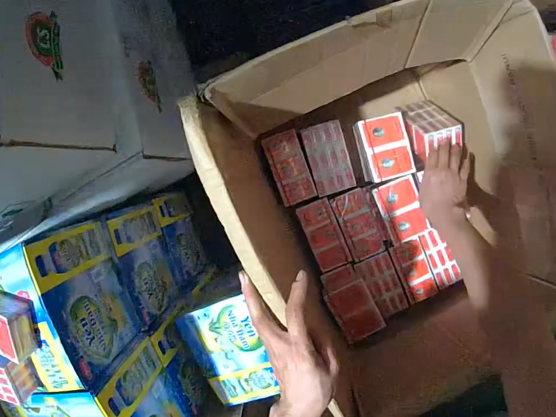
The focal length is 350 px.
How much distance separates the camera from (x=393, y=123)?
564mm

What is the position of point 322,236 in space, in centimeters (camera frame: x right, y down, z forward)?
(8.3, 5.2, 64.4)

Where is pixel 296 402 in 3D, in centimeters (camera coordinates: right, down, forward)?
(1.2, 18.8, 30.2)

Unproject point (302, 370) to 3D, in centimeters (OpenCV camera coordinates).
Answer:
(1.9, 15.1, 30.1)

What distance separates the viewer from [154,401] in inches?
22.17

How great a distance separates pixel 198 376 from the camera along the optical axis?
0.729m

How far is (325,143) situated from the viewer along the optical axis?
0.630m

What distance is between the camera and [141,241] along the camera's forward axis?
0.739 meters

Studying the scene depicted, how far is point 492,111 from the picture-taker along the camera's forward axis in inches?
17.16

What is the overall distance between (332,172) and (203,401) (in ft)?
1.918

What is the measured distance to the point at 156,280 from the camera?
2.434 ft

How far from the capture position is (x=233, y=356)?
69.3cm

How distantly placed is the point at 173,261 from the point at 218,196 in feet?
1.983

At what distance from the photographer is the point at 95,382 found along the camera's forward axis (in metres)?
0.453
